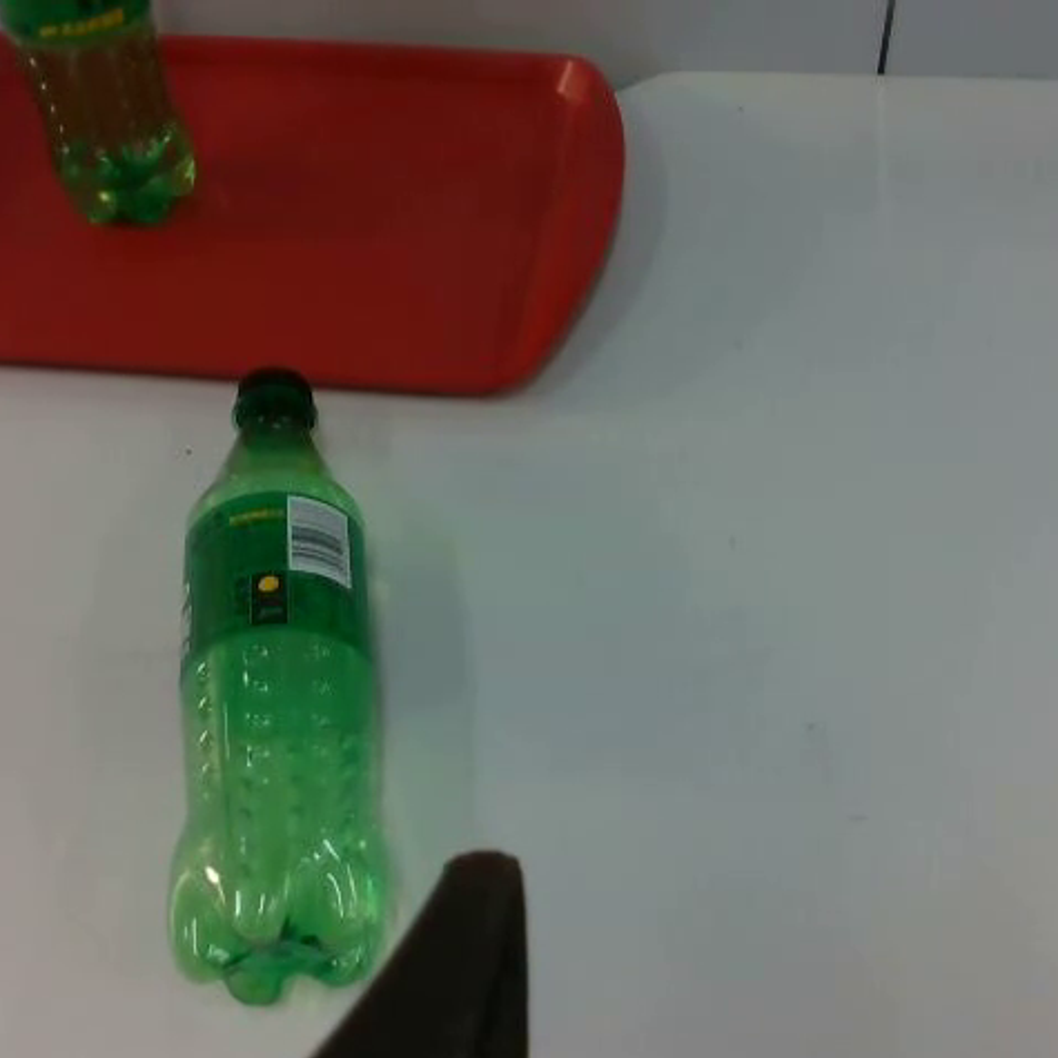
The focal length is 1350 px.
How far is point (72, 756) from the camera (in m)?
0.465
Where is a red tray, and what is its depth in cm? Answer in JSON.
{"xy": [395, 223], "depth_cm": 65.0}
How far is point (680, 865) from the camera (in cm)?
43.3
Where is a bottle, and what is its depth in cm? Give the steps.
Location: (281, 858)
Edges: (181, 687), (375, 687)
Span in the image = 375 - 181 = 194 px
True span ~ 6.0 cm
Distance from the camera = focal length * true span / span in the image = 1350 * 6.0 / 194 = 41.8 cm
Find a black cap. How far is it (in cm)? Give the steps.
Location: (277, 395)
Edges: (237, 396), (313, 399)
Span in the image = sqrt((313 - 237)**2 + (399 - 396)**2) = 76 px
True span ~ 2.8 cm
Distance from the camera = focal length * true span / span in the image = 1350 * 2.8 / 76 = 49.7 cm
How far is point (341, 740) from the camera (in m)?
0.412
